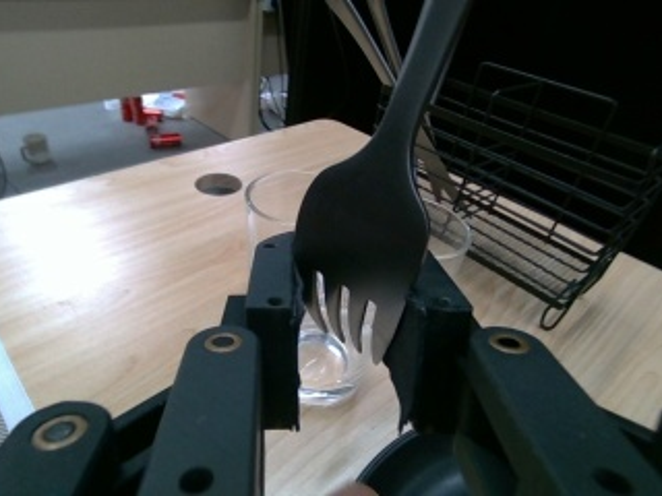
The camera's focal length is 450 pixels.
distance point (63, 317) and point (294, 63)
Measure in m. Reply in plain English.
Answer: Point (63, 317) and point (294, 63) sit about 1.39 m from each other.
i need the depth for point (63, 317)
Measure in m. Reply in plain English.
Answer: From the viewpoint of this photo, point (63, 317) is 0.29 m away.
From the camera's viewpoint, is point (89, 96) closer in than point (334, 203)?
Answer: No
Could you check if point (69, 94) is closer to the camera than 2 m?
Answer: Yes
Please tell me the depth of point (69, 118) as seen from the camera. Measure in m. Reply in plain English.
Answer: From the lens, point (69, 118) is about 2.13 m away.
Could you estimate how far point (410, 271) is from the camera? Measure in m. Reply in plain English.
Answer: Point (410, 271) has a depth from the camera of 0.09 m.
